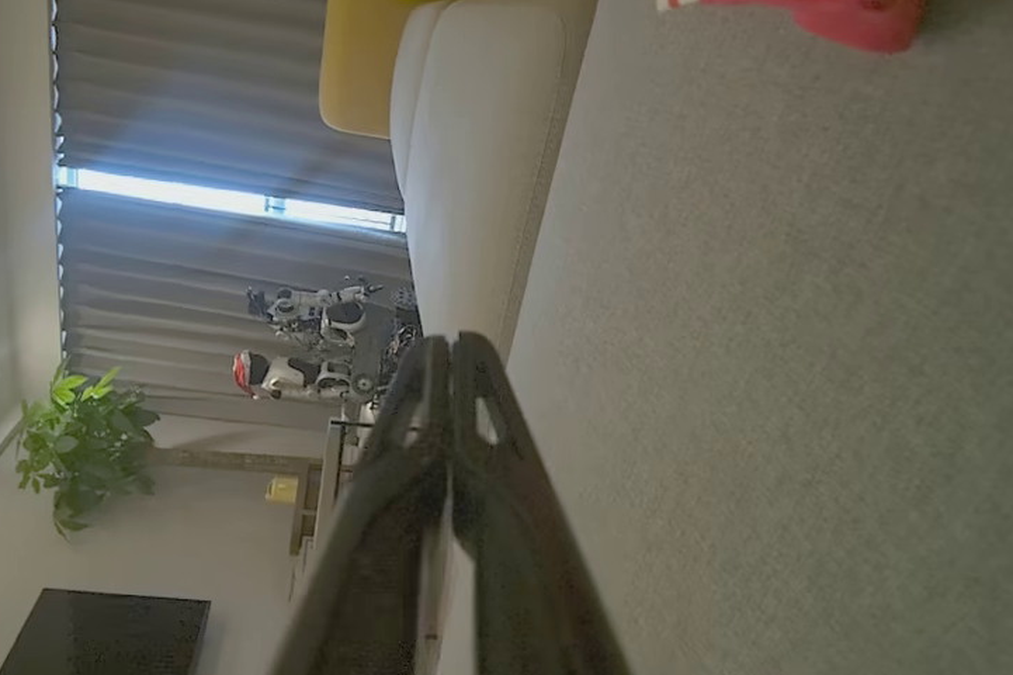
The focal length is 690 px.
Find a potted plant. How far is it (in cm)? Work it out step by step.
Location: (83, 433)
Opposite edges: (51, 384), (112, 494)
Span in pixels = sqrt((112 - 51)^2 + (494 - 384)^2) = 126 px
Real span: about 63.1 cm
Distance = focal length * real span / span in pixels = 690 * 63.1 / 126 = 345.5 cm
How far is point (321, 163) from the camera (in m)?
3.956
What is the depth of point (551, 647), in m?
0.060
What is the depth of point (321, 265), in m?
4.162
